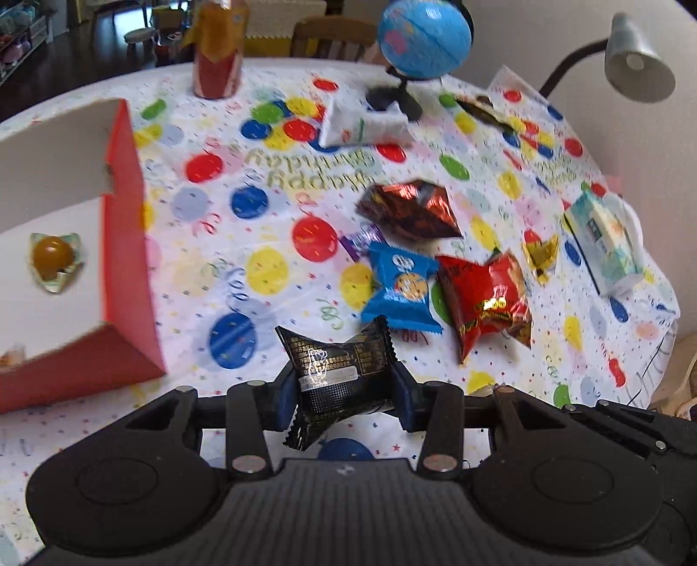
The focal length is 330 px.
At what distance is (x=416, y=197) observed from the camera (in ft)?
0.935

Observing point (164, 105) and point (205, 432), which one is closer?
point (205, 432)

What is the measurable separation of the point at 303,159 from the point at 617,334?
1.722ft

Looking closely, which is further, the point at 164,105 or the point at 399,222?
the point at 164,105

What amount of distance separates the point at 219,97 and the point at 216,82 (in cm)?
2.4

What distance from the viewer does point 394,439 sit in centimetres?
23.5

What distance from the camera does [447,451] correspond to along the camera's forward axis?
64 mm

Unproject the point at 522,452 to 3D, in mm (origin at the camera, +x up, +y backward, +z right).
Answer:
(-36, -58, 39)

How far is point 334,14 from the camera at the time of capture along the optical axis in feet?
4.766

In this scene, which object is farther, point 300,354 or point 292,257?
point 292,257

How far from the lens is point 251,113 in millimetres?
377

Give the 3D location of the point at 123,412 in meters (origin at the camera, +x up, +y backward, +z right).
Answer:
(-0.090, -0.188, -0.164)

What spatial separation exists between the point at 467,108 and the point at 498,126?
0.241 ft

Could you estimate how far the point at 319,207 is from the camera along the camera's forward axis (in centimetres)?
32.4

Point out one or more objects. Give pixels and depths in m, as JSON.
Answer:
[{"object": "black snack packet", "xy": [337, 376], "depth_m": 0.135}, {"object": "counter", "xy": [269, 209], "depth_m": 0.306}, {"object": "red box", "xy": [126, 243], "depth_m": 0.182}]

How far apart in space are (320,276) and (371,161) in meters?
0.186

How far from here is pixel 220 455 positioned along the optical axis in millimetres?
197

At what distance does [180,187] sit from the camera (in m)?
0.293
